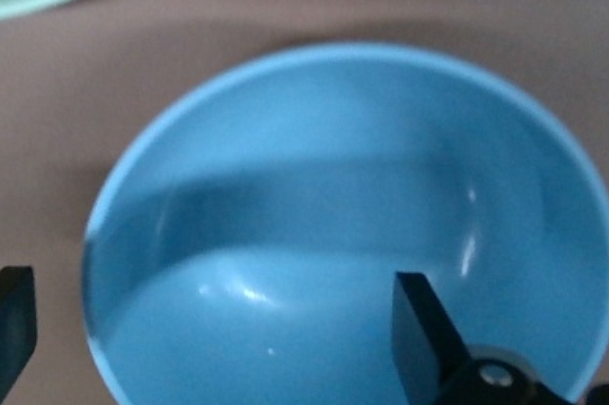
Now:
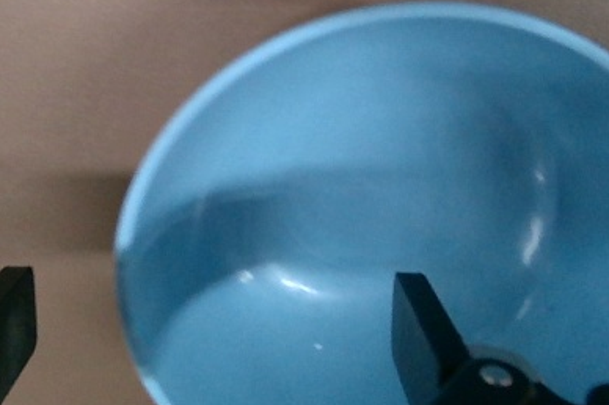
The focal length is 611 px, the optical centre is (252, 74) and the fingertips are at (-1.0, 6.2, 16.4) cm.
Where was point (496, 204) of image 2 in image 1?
[435, 219]
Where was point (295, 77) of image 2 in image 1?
[250, 104]
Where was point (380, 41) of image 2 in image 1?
[326, 71]
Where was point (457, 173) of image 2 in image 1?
[399, 191]
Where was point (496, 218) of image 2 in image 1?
[436, 231]
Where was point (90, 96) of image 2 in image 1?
[63, 122]
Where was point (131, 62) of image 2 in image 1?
[101, 91]
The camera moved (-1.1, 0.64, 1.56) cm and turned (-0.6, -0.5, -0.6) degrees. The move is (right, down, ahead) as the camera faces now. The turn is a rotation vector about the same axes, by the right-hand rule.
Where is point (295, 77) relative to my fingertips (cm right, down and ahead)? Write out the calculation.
In image 1: (250, 104)
Lens distortion: small
With the camera's turn undone = (250, 104) rotated by (0.6, 0.5, 0.6) degrees = (255, 98)
Shift in x = 255 − 295 = -40 px
Pixels from centre = 255 − 252 = 3 px
Depth = (focal length × move right − pixels from centre × move ahead) ÷ shift = (611 × (-1.1) − 3 × 1.56) ÷ (-40) = (-672.1 − 4.68) ÷ (-40) = -676.78 ÷ (-40) = 16.9 cm
Right of the camera = (x − centre x) × depth ÷ focal length = (295 − 252) × 16.9 ÷ 611 = 1.2 cm
Down from the camera = (y − centre y) × depth ÷ focal length = (77 − 74) × 16.9 ÷ 611 = 0.1 cm
From the fingertips = (right, down, depth) − fingertips = (1.2, 0.1, 16.9) − (-1.0, 6.2, 16.4) = (2.2, -6.1, 0.5) cm
If I closed now, would that point be between the fingertips? no
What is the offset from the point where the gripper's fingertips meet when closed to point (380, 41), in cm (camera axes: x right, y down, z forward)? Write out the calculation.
In image 1: (326, 71)
Lens distortion: small
With the camera's turn undone = (326, 71) rotated by (0.6, 0.5, 0.6) degrees = (331, 65)
Shift in x = 331 − 380 = -49 px
Pixels from centre = 331 − 252 = 79 px
Depth = (focal length × move right − pixels from centre × move ahead) ÷ shift = (611 × (-1.1) − 79 × 1.56) ÷ (-49) = (-672.1 − 123.24) ÷ (-49) = -795.34 ÷ (-49) = 16.2 cm
Right of the camera = (x − centre x) × depth ÷ focal length = (380 − 252) × 16.2 ÷ 611 = 3.4 cm
Down from the camera = (y − centre y) × depth ÷ focal length = (41 − 74) × 16.2 ÷ 611 = -0.9 cm
From the fingertips = (right, down, depth) − fingertips = (3.4, -0.9, 16.2) − (-1.0, 6.2, 16.4) = (4.4, -7.1, -0.2) cm
If I closed now, would that point be between the fingertips? no
